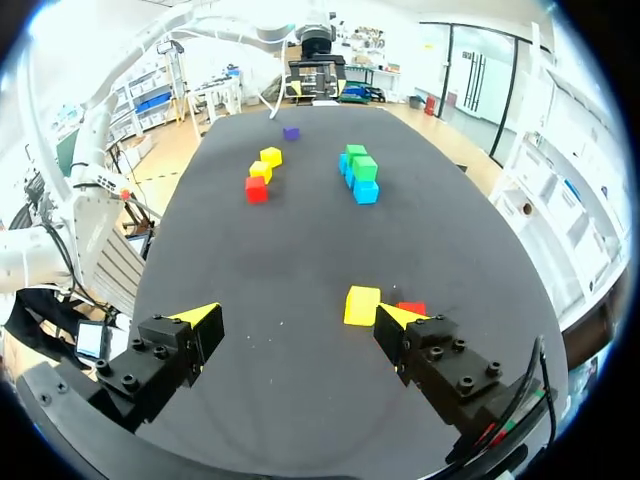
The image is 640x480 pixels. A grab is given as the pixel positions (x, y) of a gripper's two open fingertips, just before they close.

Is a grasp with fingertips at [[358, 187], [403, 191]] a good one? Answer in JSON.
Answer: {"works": false, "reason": "slips"}

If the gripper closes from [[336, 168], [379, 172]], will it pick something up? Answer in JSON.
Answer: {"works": true}

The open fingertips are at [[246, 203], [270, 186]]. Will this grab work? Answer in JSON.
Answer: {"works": true}

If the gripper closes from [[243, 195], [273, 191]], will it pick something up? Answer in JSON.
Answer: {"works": true}

